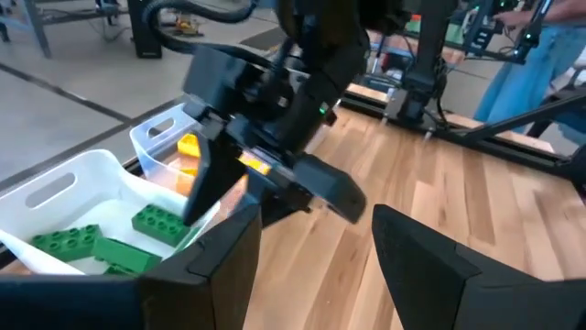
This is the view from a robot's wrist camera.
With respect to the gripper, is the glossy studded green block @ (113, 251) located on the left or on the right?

left

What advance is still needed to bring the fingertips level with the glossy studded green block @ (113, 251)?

around 174 millimetres

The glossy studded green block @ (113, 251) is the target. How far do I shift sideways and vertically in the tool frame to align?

210 millimetres to the left, 141 millimetres down

